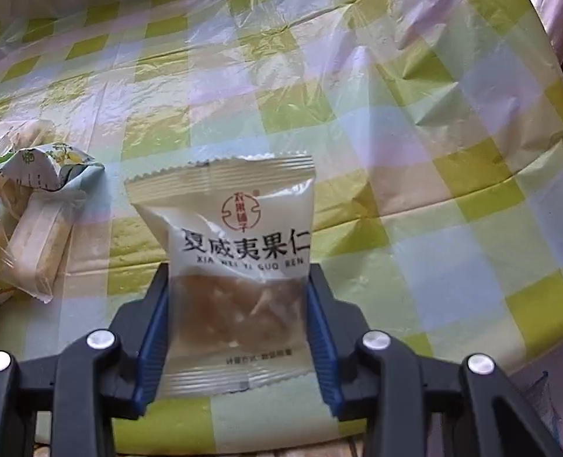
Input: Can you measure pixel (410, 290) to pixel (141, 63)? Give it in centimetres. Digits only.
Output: 33.5
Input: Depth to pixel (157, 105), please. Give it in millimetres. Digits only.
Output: 286
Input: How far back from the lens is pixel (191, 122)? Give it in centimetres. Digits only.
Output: 27.1
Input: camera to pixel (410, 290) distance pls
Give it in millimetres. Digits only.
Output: 188
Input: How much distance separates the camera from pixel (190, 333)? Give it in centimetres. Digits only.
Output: 10.4
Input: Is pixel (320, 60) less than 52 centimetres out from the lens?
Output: Yes
